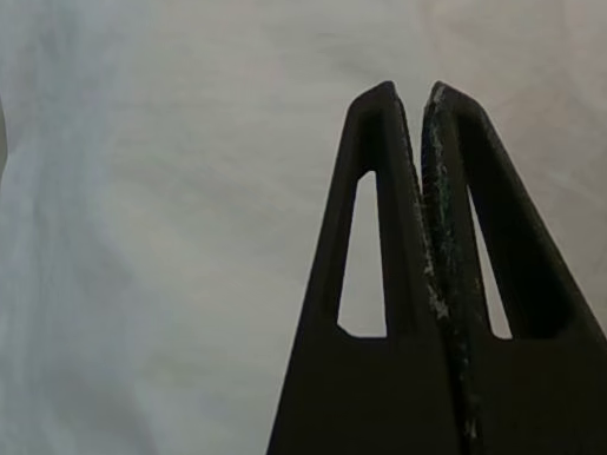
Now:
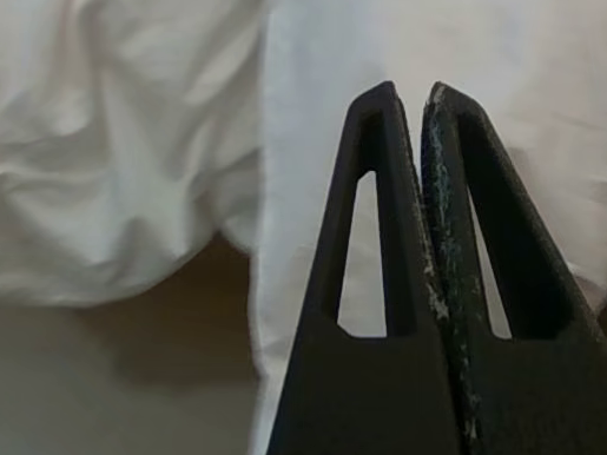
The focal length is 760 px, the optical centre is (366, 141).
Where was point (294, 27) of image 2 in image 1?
[37, 183]
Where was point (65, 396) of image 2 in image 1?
out of view
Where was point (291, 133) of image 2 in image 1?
[22, 357]
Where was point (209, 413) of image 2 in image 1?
out of view
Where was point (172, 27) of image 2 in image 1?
out of view
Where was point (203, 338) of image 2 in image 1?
out of view
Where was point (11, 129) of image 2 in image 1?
out of view
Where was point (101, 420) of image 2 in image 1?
out of view
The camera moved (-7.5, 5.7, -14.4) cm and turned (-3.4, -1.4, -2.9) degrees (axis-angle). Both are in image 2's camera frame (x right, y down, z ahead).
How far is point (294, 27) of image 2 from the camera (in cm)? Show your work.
Same point in image 1: (37, 183)
Lens distortion: small
Corrected for the turn = (37, 183) rotated by (3.4, 1.4, 2.9) degrees = (59, 122)
Disparity in x = 59 − 294 = -235 px
Pixels from centre = 59 − 366 = -307 px
Depth = (focal length × move right − pixels from centre × move ahead) / disparity = (760 × (-7.5) − (-307) × (-14.4)) / (-235) = (-5700 − 4420.8) / (-235) = -10120.8 / (-235) = 43.1 cm
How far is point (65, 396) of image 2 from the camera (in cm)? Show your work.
Same point in image 1: out of view, so can't triangulate
Depth by eye ≈ 87.9 cm
